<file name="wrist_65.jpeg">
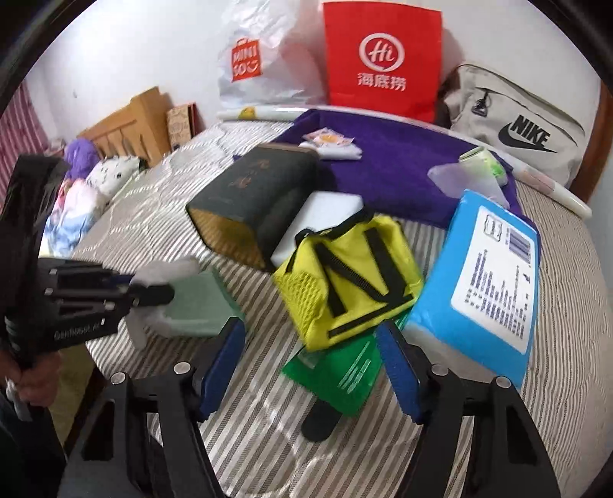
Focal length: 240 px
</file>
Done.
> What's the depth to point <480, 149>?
~25.5cm.
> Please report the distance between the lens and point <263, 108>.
~41.9cm.
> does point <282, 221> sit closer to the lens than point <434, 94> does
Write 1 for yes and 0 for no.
1
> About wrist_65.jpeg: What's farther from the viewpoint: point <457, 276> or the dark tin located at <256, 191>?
The dark tin located at <256, 191>.
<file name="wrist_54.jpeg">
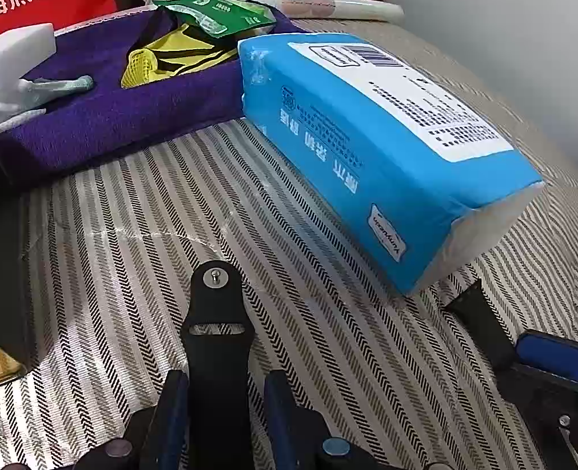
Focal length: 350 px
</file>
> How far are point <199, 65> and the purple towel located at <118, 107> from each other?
~7.7cm.
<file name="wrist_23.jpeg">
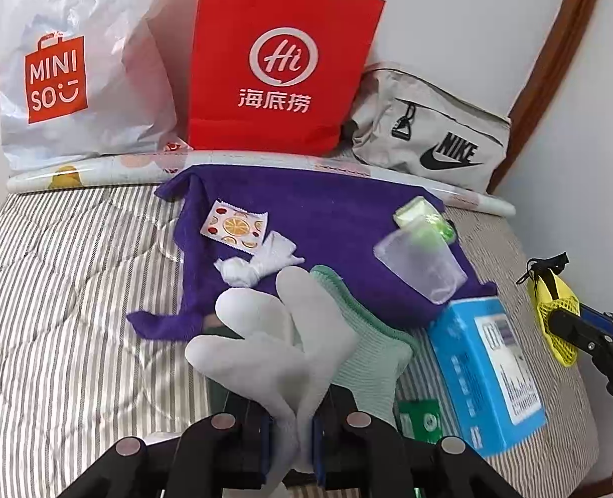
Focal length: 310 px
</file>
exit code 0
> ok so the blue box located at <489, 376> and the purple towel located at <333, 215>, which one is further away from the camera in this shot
The purple towel.
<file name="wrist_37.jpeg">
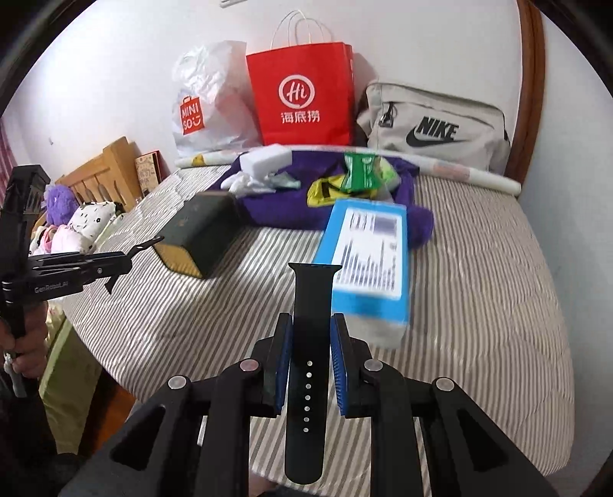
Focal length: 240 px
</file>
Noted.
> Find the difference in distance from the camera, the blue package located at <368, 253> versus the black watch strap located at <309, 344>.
~10.2cm.
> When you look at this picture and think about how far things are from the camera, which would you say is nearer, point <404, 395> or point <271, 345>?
Point <404, 395>.
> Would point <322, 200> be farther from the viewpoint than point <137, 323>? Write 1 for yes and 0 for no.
1
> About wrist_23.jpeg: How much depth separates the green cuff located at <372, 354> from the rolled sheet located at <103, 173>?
~17.0cm.
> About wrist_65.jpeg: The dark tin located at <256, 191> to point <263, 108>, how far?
~36.7cm.
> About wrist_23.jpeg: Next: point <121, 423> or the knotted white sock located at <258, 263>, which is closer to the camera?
Point <121, 423>.
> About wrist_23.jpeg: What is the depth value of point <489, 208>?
~53.5cm.
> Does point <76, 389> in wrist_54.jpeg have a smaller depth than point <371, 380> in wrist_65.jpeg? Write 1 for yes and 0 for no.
1
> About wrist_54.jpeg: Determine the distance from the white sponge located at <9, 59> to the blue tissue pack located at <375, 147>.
~23.4cm.
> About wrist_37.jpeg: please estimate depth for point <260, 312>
~25.1cm.
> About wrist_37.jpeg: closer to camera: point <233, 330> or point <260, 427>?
Point <260, 427>.
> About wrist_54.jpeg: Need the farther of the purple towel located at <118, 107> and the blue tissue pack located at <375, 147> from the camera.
The purple towel.
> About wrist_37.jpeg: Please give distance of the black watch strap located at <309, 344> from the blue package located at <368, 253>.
~12.6cm.
